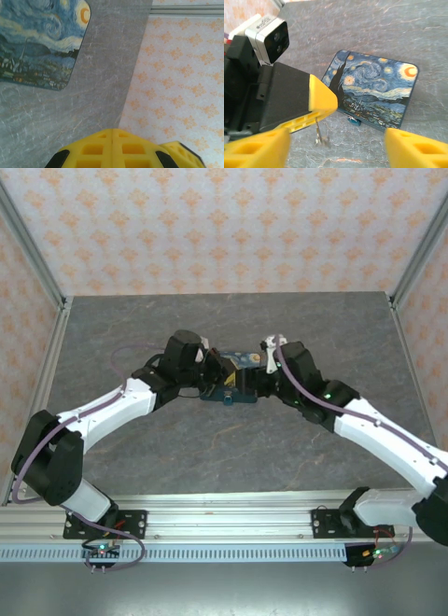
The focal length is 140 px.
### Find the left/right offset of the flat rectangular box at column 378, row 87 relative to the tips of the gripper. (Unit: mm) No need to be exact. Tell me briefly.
About 74 mm right, I think.

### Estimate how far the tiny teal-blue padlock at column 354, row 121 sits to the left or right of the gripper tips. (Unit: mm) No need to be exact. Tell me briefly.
34 mm right.

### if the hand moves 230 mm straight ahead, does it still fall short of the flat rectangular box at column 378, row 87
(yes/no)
No

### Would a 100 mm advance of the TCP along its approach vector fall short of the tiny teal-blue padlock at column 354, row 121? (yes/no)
Yes

